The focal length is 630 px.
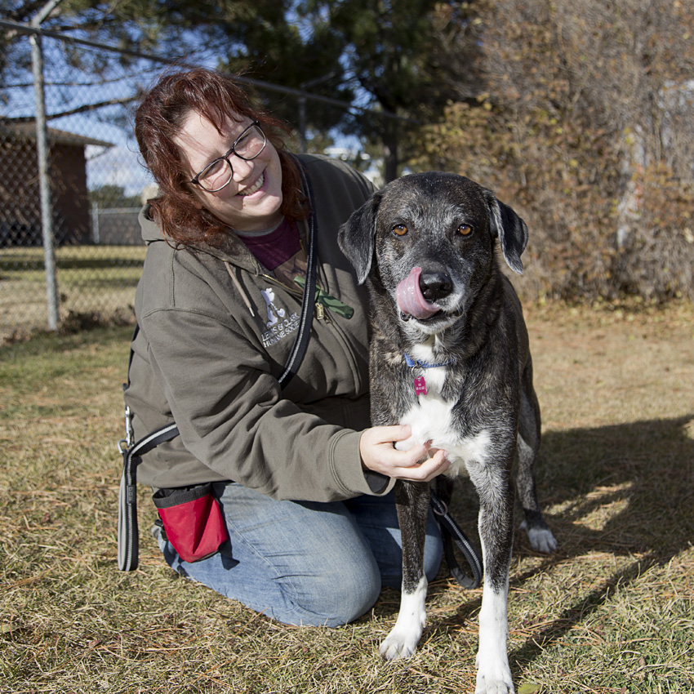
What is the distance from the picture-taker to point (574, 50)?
22.6 feet

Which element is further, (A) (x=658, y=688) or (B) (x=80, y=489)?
(B) (x=80, y=489)

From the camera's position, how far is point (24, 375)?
513 centimetres

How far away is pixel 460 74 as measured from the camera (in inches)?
431

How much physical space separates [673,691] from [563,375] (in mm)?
3533

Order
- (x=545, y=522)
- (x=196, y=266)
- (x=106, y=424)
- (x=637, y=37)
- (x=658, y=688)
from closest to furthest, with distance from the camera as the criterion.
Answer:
1. (x=658, y=688)
2. (x=196, y=266)
3. (x=545, y=522)
4. (x=106, y=424)
5. (x=637, y=37)

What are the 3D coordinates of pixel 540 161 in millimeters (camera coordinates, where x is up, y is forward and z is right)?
(2065, 7047, 2155)

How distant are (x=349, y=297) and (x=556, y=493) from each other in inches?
60.9

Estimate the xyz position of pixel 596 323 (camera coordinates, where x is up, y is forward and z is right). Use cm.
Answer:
(26, 702, 276)

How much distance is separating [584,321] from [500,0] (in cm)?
384

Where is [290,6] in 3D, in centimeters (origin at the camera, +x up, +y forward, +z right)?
(520, 968, -87)

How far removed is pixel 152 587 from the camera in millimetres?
2475

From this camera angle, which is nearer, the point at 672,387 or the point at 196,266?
the point at 196,266

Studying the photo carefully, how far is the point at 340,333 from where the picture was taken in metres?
2.46

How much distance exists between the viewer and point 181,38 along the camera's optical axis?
8688mm

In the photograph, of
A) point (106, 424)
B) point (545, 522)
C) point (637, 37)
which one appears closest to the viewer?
point (545, 522)

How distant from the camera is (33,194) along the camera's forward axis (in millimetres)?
6227

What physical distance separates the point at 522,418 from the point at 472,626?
0.93 m

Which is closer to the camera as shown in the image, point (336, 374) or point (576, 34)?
point (336, 374)

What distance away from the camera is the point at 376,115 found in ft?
32.6

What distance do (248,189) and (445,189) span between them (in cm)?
72

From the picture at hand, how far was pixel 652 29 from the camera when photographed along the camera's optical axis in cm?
655

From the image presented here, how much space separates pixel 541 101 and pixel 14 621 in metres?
7.09
